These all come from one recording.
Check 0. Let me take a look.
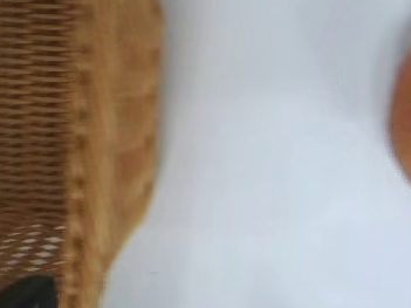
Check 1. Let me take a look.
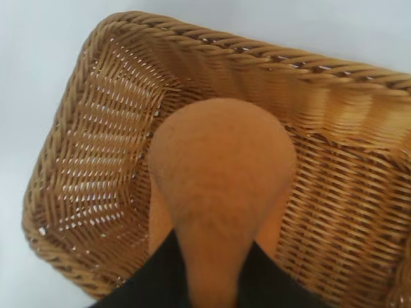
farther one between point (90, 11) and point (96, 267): point (90, 11)
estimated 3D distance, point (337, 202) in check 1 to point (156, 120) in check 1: 16.7 cm
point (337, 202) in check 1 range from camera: 24.0 cm
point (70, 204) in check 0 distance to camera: 22.5 cm
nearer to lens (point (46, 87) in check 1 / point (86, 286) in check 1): point (86, 286) in check 1
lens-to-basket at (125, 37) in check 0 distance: 22.7 cm
